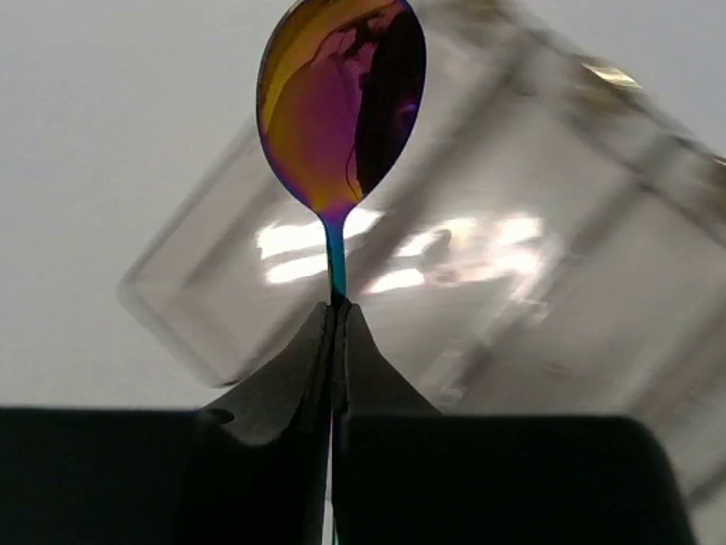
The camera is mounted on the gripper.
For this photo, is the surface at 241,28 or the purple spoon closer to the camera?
purple spoon
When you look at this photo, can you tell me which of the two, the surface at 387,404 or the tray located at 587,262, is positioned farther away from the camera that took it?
tray located at 587,262
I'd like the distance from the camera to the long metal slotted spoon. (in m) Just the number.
Can't see any long metal slotted spoon.
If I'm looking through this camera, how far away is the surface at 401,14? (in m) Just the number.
0.118
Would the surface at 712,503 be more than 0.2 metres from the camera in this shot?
Yes.
